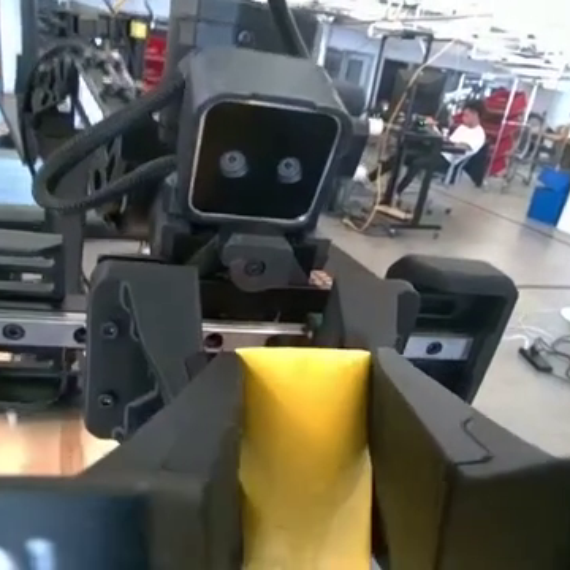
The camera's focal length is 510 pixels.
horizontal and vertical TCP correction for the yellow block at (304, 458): right 2 mm / down 8 mm
